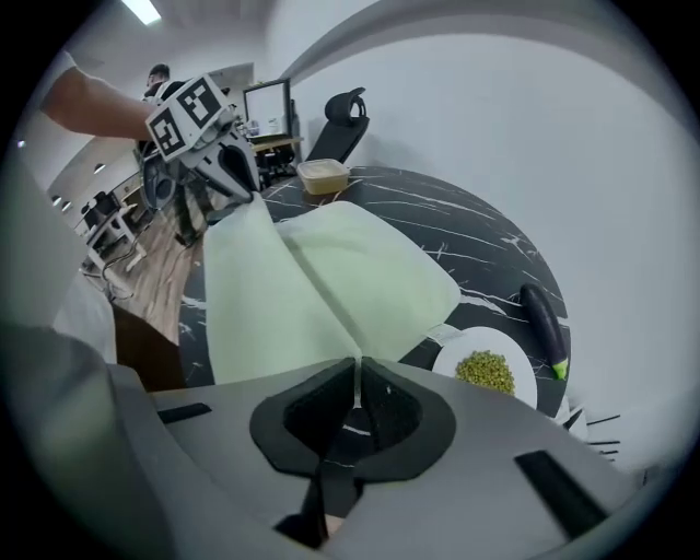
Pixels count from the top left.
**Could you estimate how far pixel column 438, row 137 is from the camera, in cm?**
53.2 cm.

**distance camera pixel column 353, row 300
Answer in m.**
0.199 m.

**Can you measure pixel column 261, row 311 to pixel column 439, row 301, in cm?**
21.1 cm.

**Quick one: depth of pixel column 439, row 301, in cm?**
20.2 cm.

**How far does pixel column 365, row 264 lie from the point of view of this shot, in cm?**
23.4 cm.

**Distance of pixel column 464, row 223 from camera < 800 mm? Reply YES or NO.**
YES.

